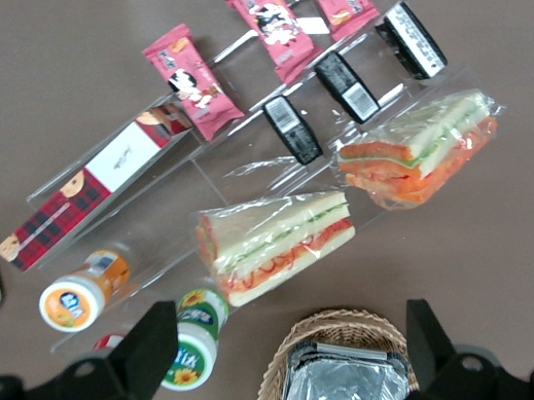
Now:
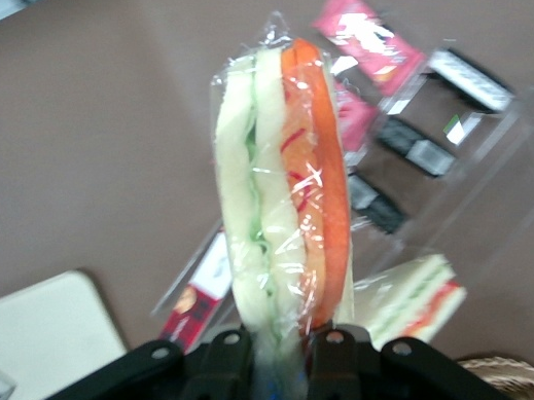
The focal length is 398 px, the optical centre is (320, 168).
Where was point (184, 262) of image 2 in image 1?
[81, 153]
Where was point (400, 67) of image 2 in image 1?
[355, 15]
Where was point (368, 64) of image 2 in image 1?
[328, 2]
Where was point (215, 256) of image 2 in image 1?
[120, 147]
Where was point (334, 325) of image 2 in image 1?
on the gripper
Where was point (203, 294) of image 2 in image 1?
[96, 182]
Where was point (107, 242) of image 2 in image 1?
out of view
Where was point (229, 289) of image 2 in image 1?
[127, 184]
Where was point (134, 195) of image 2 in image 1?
[39, 68]
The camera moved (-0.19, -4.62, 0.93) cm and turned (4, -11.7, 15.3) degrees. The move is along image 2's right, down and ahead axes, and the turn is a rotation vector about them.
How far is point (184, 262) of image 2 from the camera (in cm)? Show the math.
In image 1: (81, 153)
Lens distortion: small
Without the rotation = (81, 153) rotated by (-4, 11.7, -15.3) degrees = (187, 229)
Disparity in y = 229 − 262 = -33 px
Pixels from centre = 229 − 168 = 61 px
Depth = (focal length × move down − pixels from centre × move ahead) / disparity = (398 × (-4.62) − 61 × 0.93) / (-33) = (-1838.76 − 56.73) / (-33) = -1895.49 / (-33) = 57.4 cm
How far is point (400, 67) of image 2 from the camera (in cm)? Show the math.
In image 1: (355, 15)
Lens distortion: small
Without the rotation = (355, 15) rotated by (-4, 11.7, -15.3) degrees = (398, 27)
Disparity in y = 27 − 67 = -40 px
Pixels from centre = 27 − 168 = -141 px
Depth = (focal length × move down − pixels from centre × move ahead) / disparity = (398 × (-4.62) − (-141) × 0.93) / (-40) = (-1838.76 − (-131.13)) / (-40) = -1707.63 / (-40) = 42.7 cm
